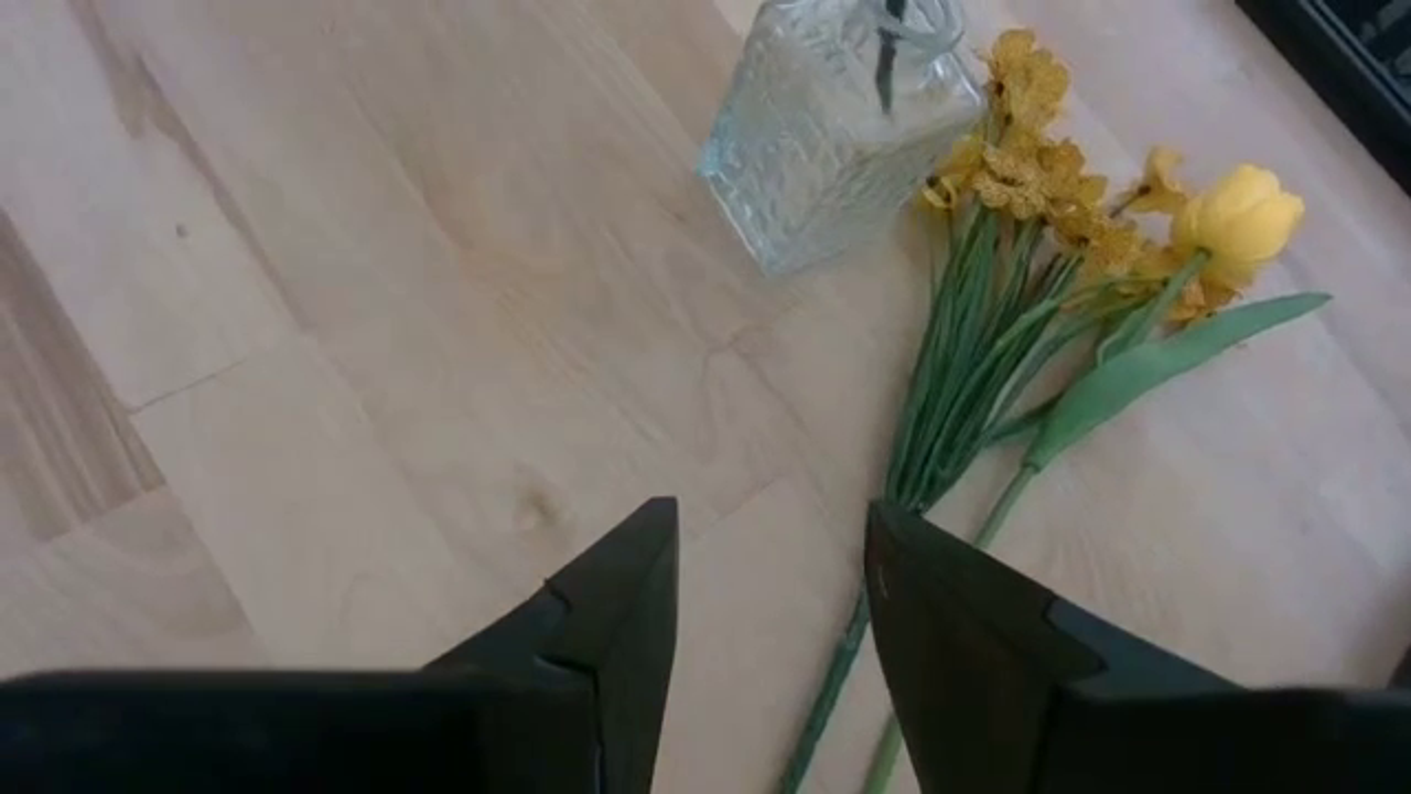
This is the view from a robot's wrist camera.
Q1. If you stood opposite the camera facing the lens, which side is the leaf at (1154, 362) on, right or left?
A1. left

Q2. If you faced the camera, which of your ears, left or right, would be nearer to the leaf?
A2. left

